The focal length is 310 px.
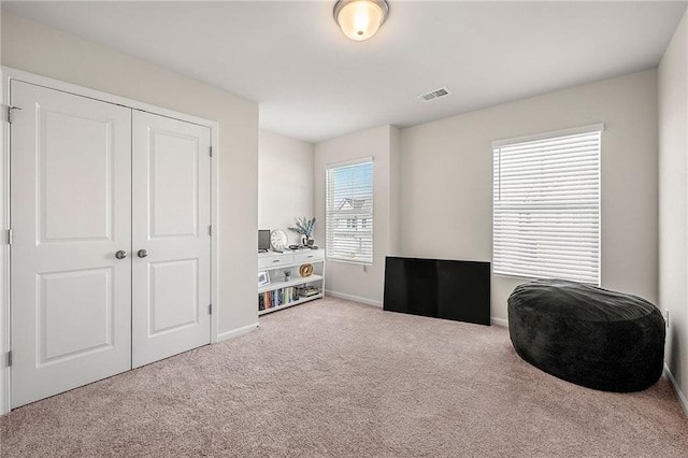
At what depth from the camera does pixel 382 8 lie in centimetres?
191

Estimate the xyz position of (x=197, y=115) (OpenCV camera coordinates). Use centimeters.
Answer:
(-139, -108, 295)

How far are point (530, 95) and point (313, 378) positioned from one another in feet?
11.6

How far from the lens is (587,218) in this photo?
10.0 ft

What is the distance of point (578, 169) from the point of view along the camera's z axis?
3.11m

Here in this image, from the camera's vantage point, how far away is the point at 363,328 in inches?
138

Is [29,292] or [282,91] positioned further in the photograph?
[282,91]

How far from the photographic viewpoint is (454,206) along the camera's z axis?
400 centimetres

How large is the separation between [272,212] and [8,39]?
3.03 metres

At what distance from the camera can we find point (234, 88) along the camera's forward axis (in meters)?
3.11

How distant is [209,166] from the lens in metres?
3.03

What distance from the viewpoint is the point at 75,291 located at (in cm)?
225

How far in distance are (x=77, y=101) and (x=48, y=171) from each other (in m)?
0.55

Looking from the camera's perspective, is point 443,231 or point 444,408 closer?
point 444,408

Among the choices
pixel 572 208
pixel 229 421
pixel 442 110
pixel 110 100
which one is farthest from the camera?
pixel 442 110

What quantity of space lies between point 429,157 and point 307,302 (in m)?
2.71

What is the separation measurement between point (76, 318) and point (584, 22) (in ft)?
13.5

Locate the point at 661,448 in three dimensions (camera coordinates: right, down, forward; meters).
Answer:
(1.67, 1.16, 1.63)

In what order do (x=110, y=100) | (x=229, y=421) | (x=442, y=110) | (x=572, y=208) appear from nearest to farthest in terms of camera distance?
(x=229, y=421) → (x=110, y=100) → (x=572, y=208) → (x=442, y=110)

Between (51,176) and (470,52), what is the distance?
319 cm

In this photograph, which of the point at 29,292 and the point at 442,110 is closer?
the point at 29,292

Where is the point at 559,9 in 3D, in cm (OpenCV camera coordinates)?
(136, -138, 196)

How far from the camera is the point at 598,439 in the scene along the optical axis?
1709 mm
